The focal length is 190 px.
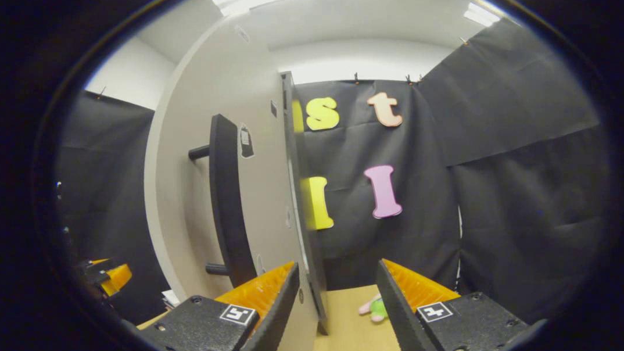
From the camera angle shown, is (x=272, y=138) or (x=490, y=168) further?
(x=490, y=168)

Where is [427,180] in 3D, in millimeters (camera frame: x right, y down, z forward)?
(591, 18, 825)

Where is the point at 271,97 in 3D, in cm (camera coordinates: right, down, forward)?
(-9.5, -19.9, 38.4)

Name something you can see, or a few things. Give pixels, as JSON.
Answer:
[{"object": "open cabinet door", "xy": [232, 169]}]

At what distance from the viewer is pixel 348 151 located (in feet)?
3.165

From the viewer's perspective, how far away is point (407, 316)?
0.054 meters

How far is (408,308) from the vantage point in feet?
0.196

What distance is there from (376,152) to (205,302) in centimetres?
97.6

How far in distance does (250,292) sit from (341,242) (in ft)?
2.810

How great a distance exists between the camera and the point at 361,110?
99.7cm

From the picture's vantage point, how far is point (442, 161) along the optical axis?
81.3cm

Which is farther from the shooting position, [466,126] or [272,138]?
[466,126]

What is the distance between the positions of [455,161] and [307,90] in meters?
0.979

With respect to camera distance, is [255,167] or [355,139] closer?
[255,167]

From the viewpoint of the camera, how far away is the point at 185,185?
13.1 cm

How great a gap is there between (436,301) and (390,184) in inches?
34.10

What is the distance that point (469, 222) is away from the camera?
65.3cm

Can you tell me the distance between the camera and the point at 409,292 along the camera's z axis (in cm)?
7.6
